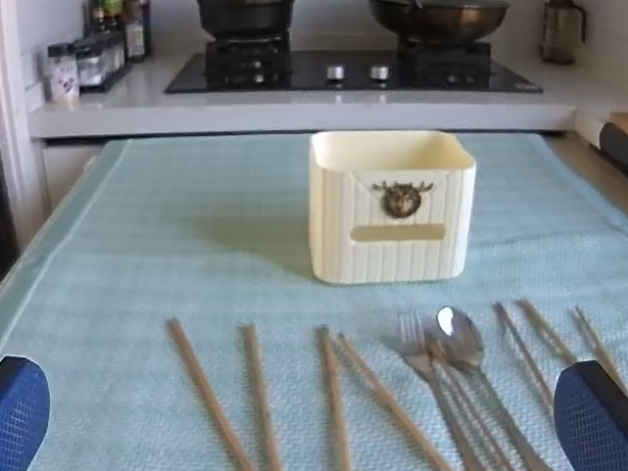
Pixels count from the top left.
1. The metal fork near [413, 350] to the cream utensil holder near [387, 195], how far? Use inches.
6.0 inches.
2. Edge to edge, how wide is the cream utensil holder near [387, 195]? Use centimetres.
16.0 centimetres.
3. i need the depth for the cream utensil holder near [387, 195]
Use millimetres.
577 millimetres.
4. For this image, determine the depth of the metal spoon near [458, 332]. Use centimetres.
50.6 centimetres.
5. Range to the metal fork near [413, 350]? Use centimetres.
51.1 centimetres.
